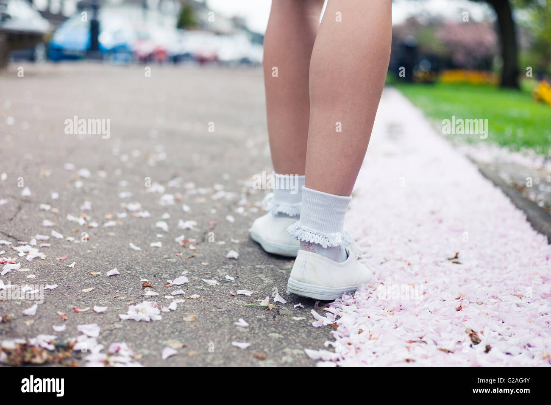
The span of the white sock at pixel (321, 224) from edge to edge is 0.093 m.
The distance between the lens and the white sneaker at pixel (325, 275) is 1.114 m.
